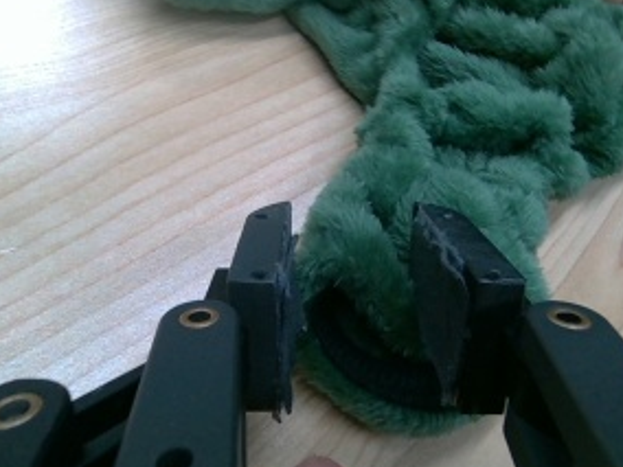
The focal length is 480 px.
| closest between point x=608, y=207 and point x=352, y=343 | point x=352, y=343 |
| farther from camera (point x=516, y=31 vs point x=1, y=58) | point x=516, y=31 |
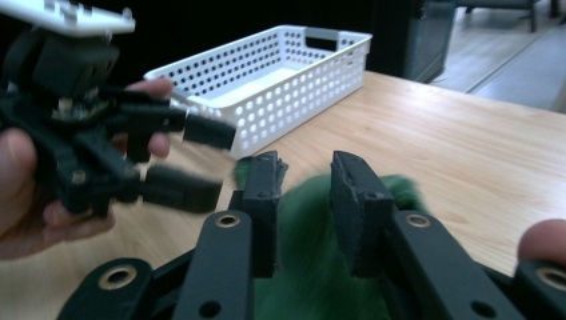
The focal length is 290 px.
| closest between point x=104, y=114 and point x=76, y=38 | point x=76, y=38 |
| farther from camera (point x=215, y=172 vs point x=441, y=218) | point x=215, y=172 |
